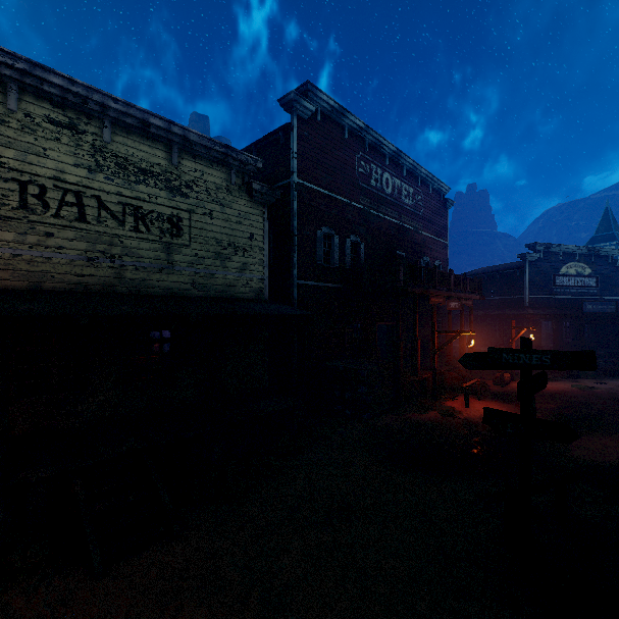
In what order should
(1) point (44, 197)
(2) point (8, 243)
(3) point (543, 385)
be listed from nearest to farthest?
(3) point (543, 385)
(2) point (8, 243)
(1) point (44, 197)

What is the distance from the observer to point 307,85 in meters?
13.0

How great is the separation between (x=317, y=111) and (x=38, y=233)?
11.3 meters

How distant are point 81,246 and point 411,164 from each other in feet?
59.4

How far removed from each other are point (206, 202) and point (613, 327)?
32.6m

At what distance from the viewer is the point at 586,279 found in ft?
84.4

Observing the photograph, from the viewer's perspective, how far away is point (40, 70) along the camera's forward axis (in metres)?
6.84

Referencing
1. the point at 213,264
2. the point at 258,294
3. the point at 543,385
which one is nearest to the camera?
the point at 543,385

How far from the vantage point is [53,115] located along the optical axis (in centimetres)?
724

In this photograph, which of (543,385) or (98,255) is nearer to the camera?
(543,385)

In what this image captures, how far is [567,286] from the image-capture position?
25.1 m

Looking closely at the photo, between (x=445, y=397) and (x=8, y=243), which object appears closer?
(x=8, y=243)

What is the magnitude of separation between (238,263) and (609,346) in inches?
1160

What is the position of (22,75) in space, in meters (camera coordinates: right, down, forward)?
(-5.87, -4.78, 6.72)

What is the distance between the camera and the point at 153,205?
8791 mm

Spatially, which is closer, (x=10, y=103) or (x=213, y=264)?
(x=10, y=103)

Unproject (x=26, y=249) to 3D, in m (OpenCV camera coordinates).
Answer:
(-5.97, -1.27, 6.86)

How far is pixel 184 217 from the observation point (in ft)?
30.8

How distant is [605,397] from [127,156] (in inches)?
812

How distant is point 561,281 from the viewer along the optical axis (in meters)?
24.9

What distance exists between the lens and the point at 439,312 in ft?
75.9

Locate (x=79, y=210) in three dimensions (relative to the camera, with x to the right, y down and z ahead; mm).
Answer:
(-5338, -2289, 7555)

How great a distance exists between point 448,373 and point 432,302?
12.9ft
